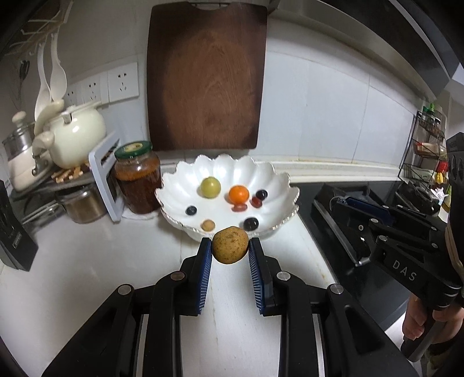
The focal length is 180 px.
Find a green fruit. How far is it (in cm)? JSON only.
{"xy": [210, 187], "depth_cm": 39.3}
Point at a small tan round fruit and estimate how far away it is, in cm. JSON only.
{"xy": [229, 241], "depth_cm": 11.0}
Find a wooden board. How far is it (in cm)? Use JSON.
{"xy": [205, 58], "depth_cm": 29.9}
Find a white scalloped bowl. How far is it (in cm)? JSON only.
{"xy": [179, 191], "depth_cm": 39.3}
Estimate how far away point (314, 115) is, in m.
0.44
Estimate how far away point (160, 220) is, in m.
0.36
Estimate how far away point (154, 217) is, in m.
0.36
